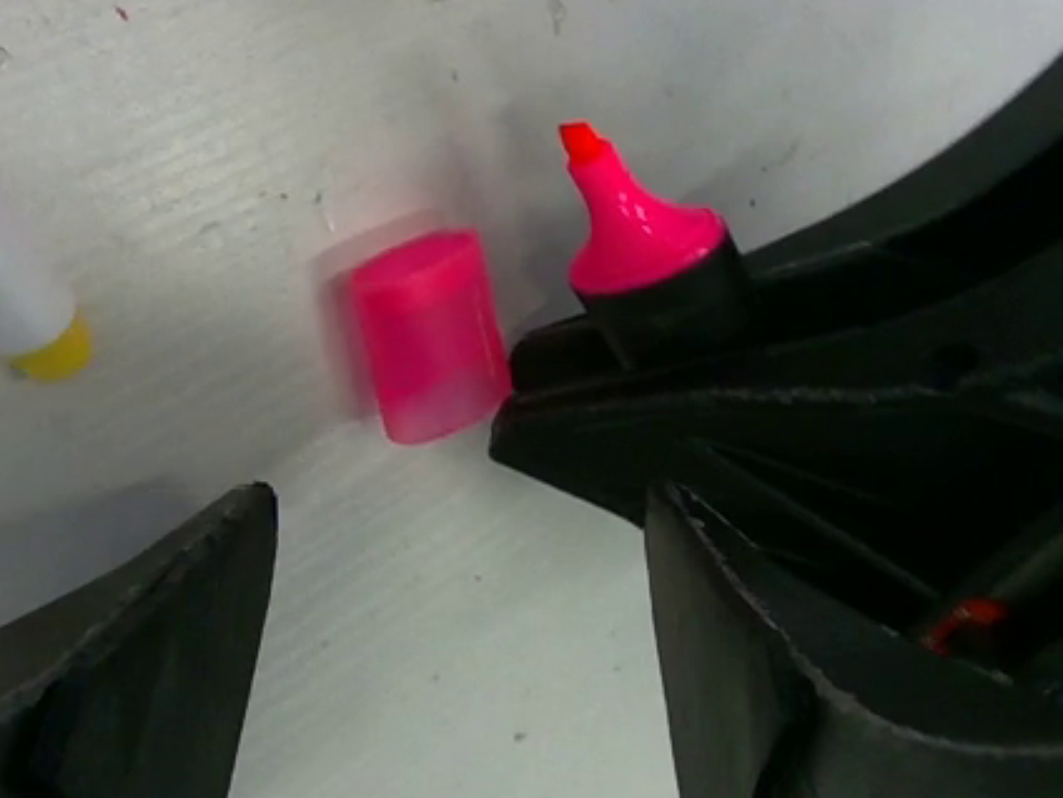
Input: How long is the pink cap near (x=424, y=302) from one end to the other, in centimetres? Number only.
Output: 3.4
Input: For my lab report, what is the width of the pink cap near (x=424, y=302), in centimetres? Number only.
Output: 2.4
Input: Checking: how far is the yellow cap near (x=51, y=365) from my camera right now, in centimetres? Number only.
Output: 13.3
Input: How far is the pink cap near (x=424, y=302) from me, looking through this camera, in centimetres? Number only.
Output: 16.2
